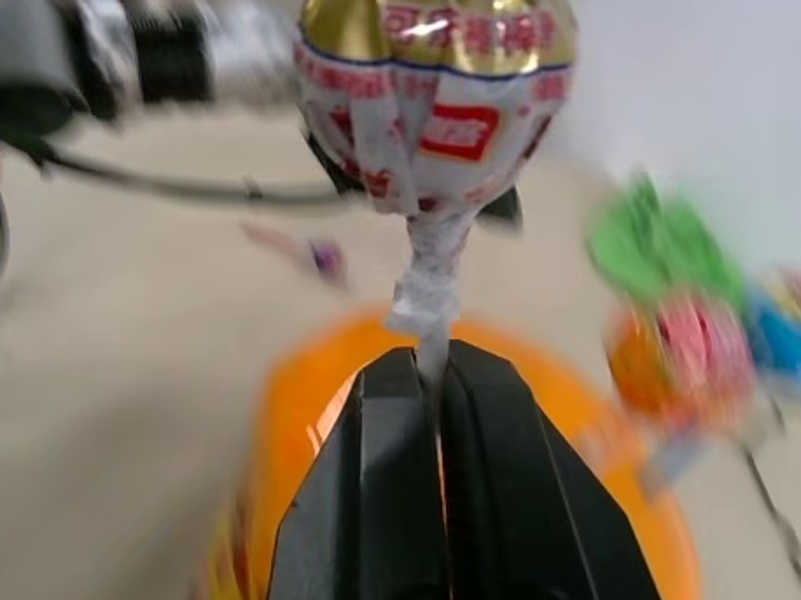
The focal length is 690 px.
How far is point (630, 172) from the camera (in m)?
0.85
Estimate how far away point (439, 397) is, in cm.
9.0
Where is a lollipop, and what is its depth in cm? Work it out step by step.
Pixel: (436, 41)
Endpoints: (298, 67), (519, 168)
Size in pixels = √((519 − 298)² + (168 − 67)²) = 243 px
Real size ≈ 3.2 cm
Distance = focal length × real size / size in pixels = 690 × 3.2 / 243 = 9.1 cm
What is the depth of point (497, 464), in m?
0.07
